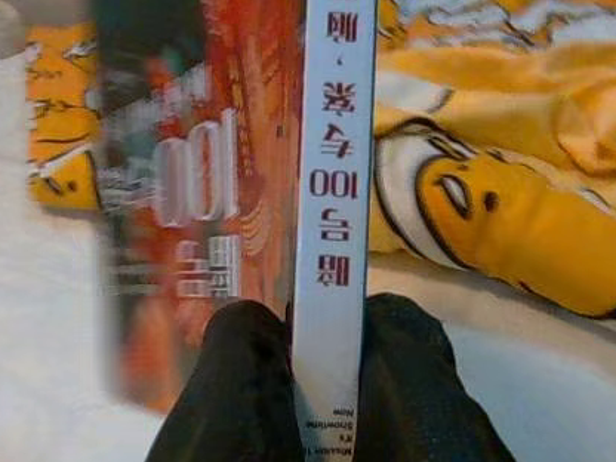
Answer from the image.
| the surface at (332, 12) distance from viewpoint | 77 millimetres |
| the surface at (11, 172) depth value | 619 millimetres |
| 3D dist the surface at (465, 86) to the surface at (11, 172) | 458 millimetres |
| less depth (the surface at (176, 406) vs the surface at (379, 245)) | the surface at (176, 406) |
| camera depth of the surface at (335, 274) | 74 millimetres |
